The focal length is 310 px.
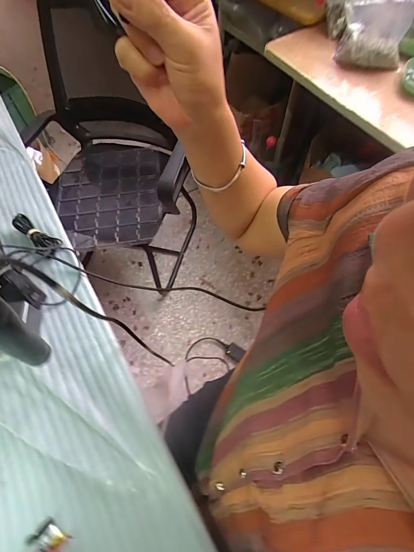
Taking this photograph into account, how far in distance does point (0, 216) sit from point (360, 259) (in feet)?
2.17

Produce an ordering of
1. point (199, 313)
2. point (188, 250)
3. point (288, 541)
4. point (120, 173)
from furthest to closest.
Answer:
1. point (188, 250)
2. point (199, 313)
3. point (120, 173)
4. point (288, 541)

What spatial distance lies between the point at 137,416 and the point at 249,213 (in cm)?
32.4

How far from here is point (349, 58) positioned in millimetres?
798

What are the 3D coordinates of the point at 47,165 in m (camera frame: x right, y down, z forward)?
(-0.727, -0.503, 1.390)

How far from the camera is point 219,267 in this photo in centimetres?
137.1

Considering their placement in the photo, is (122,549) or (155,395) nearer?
(122,549)

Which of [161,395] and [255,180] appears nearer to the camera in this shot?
[255,180]

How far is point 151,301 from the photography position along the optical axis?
51.89 inches

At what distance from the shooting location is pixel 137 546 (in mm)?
358

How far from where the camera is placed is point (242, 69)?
1329 mm

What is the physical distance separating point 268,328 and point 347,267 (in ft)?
0.33

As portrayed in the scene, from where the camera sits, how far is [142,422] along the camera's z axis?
1.401 ft

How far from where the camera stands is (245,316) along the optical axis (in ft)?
4.13

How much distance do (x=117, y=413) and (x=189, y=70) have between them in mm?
417

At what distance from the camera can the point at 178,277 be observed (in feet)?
4.49

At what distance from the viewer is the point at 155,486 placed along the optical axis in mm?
388

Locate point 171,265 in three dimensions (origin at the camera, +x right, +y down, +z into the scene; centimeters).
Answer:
(-16.5, -4.8, 142.4)

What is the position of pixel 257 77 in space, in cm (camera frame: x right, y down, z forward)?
(22.4, -87.7, 135.0)

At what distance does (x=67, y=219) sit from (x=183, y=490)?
2.962 feet

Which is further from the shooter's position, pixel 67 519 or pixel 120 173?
pixel 120 173

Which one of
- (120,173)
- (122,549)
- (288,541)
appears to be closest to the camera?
(288,541)

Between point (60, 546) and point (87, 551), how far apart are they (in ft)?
0.11
